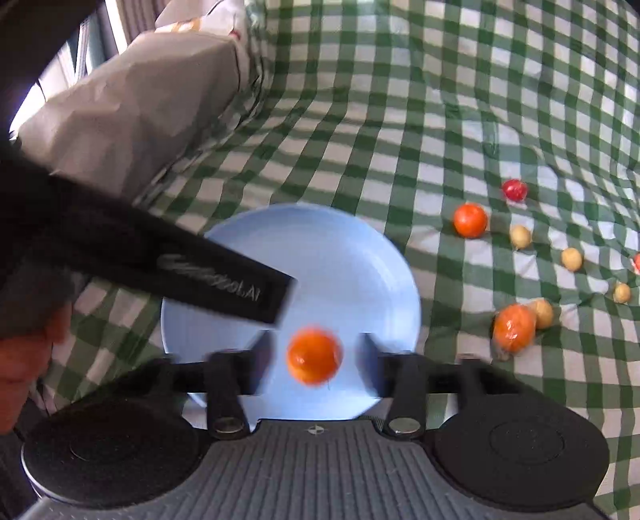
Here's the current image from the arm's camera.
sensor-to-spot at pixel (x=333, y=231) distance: 27.1cm.
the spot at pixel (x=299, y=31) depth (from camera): 40.5cm.
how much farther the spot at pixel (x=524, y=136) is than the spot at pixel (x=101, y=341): 15.2cm.
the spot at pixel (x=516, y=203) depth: 31.9cm.
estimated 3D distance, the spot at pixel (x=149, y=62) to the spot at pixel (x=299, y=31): 28.4cm.
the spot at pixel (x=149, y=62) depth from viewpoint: 25.3cm.
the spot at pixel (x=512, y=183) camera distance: 31.4cm.
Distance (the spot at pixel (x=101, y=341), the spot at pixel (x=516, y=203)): 48.4cm.
